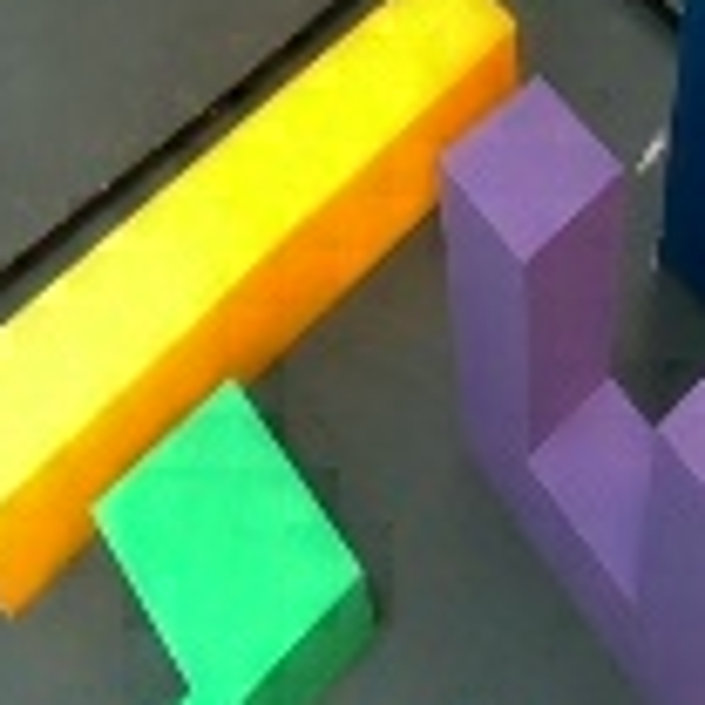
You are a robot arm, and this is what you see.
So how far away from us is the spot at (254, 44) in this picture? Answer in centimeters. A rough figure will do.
39 cm or so.
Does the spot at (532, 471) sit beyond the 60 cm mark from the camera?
No
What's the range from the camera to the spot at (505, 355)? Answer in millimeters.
It's roughly 257 mm from the lens.
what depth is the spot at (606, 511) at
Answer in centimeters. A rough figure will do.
The spot at (606, 511) sits about 27 cm away.
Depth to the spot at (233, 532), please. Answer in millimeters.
The spot at (233, 532) sits about 287 mm away.
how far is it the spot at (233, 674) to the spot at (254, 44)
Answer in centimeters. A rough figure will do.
It's about 19 cm.
